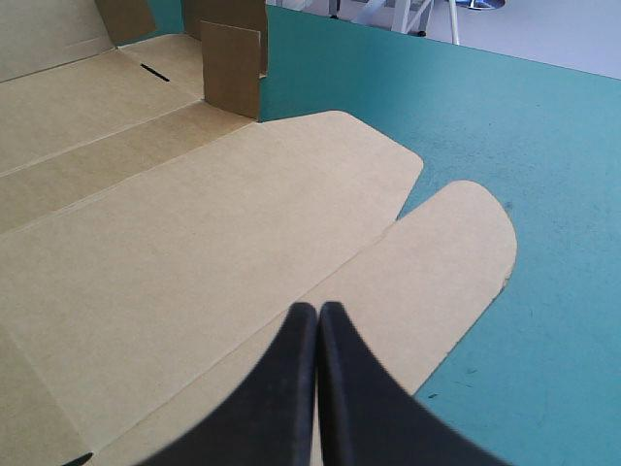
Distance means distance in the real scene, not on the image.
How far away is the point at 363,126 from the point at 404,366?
29.0cm

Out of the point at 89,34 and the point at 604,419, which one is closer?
the point at 604,419

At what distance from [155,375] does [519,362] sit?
0.230m

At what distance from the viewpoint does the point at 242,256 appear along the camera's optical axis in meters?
0.364

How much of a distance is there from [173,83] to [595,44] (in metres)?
2.600

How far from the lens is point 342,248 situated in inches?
14.94

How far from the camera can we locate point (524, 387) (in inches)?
11.91

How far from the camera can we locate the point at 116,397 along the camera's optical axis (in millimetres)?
277

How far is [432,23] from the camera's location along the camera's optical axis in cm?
246.7

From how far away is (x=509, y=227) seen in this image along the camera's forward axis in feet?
1.364

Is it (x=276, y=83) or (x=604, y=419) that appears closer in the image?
(x=604, y=419)

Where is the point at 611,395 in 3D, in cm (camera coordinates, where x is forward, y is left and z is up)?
(30.2, -18.9, -11.6)

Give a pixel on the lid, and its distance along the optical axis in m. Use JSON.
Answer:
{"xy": [195, 244], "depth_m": 0.371}

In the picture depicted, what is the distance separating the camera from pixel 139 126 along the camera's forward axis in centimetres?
48.7

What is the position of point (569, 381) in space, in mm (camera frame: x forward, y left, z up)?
(308, -165, -109)

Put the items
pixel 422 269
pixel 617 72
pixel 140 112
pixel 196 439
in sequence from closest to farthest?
pixel 196 439
pixel 422 269
pixel 140 112
pixel 617 72

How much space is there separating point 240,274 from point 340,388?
0.277m

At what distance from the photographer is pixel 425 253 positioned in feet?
1.256
